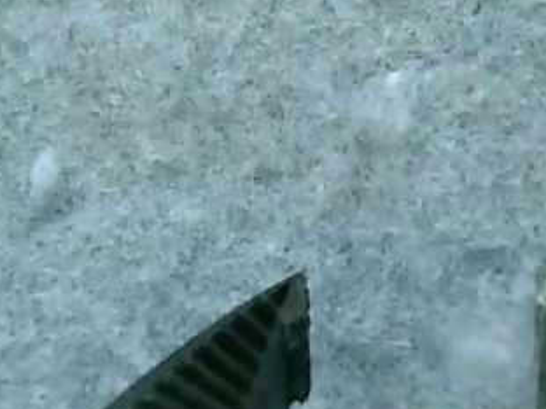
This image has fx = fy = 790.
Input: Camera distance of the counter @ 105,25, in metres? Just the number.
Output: 0.150
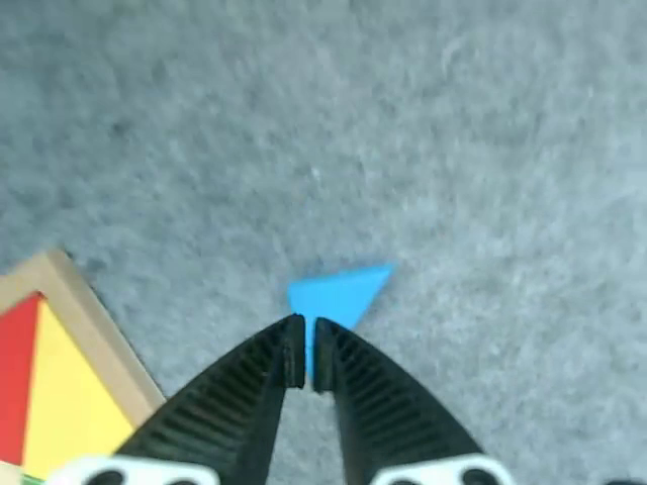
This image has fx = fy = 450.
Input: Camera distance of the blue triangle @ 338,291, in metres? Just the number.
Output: 0.147
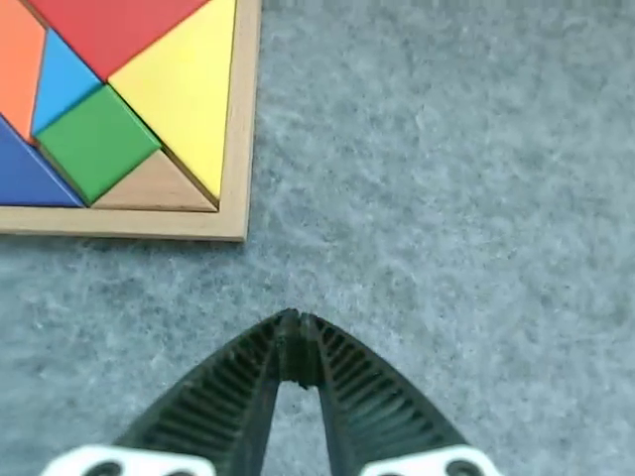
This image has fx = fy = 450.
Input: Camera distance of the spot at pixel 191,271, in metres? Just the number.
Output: 0.180
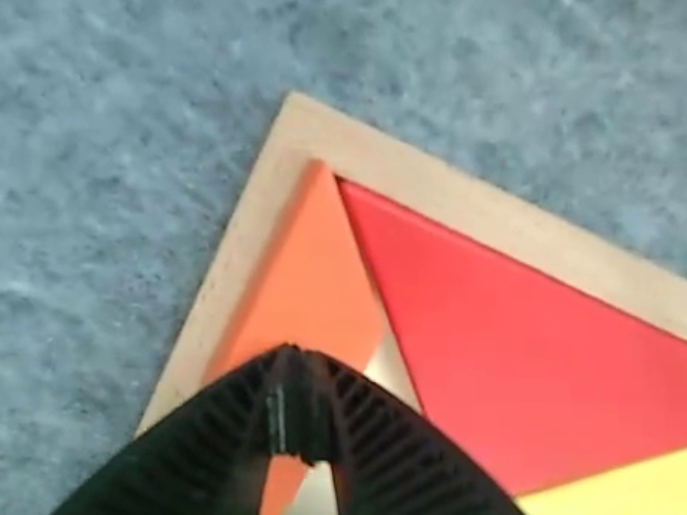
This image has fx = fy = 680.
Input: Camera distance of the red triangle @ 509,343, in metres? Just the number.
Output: 0.124
